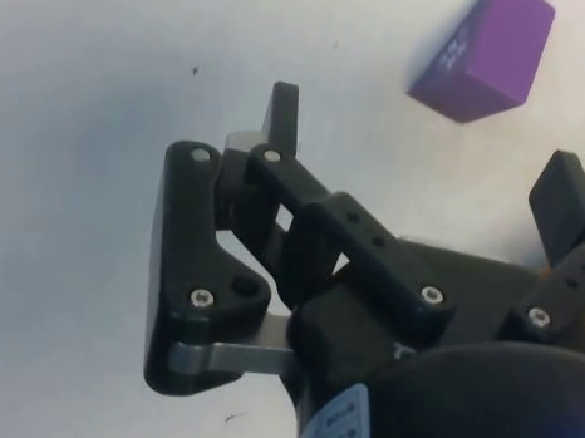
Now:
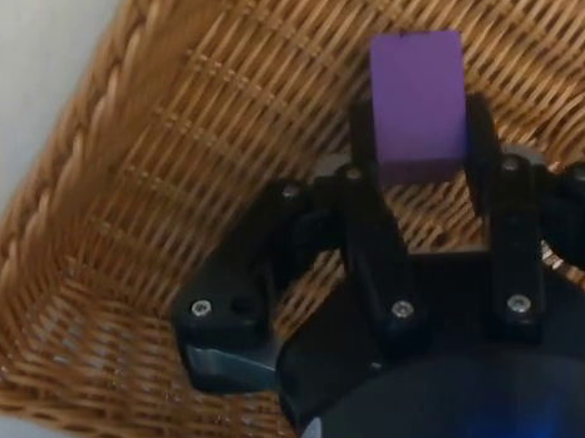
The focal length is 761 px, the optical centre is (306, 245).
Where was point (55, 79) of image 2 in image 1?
[509, 233]
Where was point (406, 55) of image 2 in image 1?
out of view
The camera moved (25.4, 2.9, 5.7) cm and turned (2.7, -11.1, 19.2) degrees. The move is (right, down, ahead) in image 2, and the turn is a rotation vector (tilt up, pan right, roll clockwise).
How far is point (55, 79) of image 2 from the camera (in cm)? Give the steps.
Same point in image 1: (509, 233)
Lens distortion: small
With the camera's turn undone = (509, 233) rotated by (-2.7, 11.1, -19.2) degrees = (664, 172)
Shift in x = 664 - 55 = 609 px
Pixels from centre = 664 - 306 = 358 px
Depth = (focal length × move right - pixels from centre × move ahead) / shift = (761 × 25.4 - 358 × 5.7) / 609 = (19329.4 - 2040.6) / 609 = 17288.8 / 609 = 28.4 cm
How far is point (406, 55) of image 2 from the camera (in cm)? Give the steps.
Same point in image 1: out of view, so can't triangulate
Depth by eye ≈ 21.8 cm
